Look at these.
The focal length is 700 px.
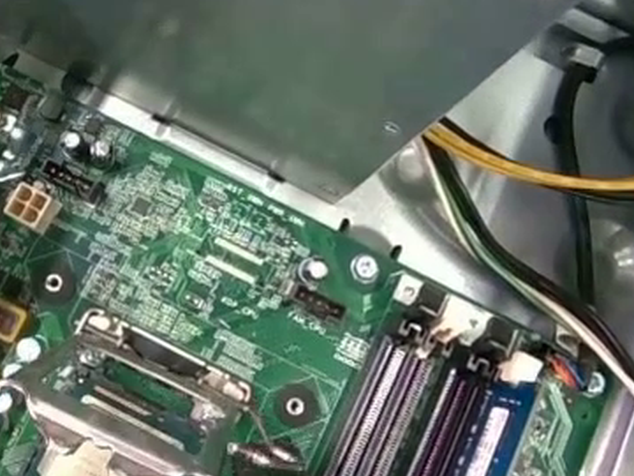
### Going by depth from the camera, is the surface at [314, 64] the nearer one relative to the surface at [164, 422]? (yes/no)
yes

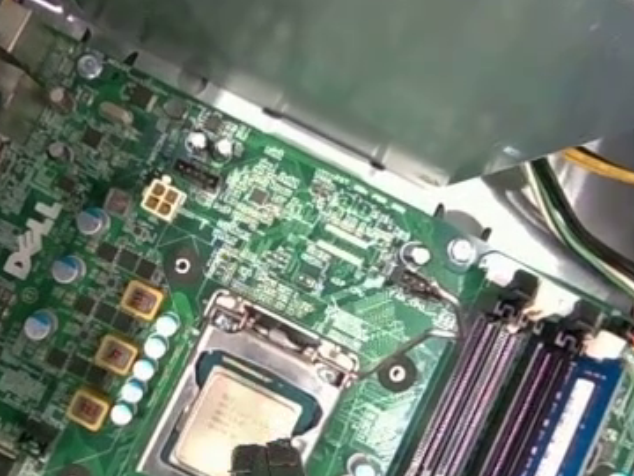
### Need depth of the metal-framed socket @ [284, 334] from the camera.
22 centimeters

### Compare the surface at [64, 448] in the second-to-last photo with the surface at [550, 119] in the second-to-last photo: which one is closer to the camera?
the surface at [64, 448] in the second-to-last photo

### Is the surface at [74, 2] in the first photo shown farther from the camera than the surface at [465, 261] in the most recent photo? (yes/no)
no

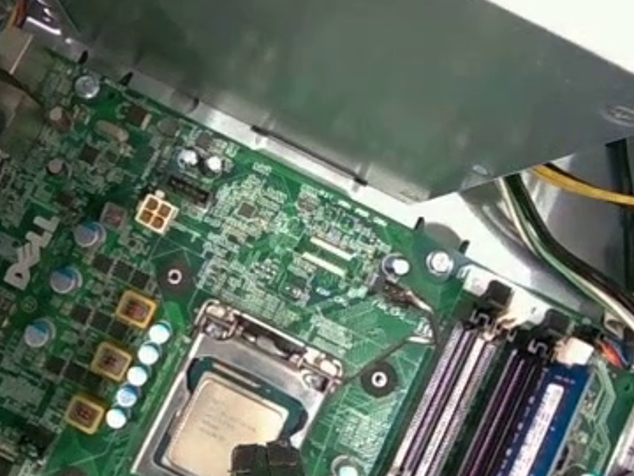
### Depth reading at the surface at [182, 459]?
22 centimeters

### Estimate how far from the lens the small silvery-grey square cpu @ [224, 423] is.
22 centimeters

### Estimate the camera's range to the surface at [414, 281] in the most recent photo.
24 centimeters

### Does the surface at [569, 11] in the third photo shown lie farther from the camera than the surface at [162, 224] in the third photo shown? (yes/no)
no

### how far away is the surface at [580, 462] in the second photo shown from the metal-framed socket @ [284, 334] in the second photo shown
9 centimeters

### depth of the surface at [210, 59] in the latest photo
19 centimeters

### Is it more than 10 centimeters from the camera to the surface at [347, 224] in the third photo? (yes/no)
yes

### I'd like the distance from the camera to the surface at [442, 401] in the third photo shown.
23 centimeters

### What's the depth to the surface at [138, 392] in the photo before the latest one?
21 centimeters

